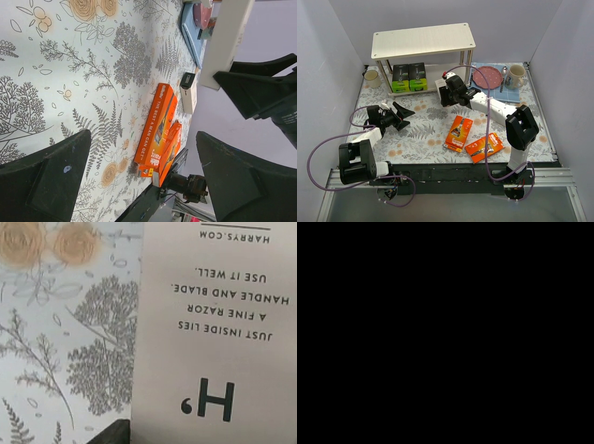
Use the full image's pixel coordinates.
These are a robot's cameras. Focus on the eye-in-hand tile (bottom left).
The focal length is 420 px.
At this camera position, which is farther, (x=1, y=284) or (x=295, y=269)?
(x=1, y=284)

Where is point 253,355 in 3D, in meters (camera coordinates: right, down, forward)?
(0.030, 0.006, 0.118)

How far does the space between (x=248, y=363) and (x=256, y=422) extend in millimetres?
18

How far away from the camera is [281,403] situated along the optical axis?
0.12m

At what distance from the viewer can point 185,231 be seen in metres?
0.12

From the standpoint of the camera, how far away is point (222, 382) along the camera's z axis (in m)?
0.12

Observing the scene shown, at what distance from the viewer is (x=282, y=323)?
114mm

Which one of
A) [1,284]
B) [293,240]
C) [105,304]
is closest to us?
[293,240]

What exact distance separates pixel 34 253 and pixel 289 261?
0.22m

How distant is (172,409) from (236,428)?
2.1 cm

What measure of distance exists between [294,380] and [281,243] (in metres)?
0.04

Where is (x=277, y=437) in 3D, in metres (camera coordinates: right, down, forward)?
(0.038, 0.031, 0.118)

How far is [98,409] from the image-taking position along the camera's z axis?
283 mm

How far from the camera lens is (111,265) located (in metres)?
0.28

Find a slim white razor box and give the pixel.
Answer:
(237,307)

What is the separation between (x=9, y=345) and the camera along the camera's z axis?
0.30 meters

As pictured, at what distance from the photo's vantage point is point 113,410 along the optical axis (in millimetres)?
280

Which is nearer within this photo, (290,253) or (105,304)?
(290,253)
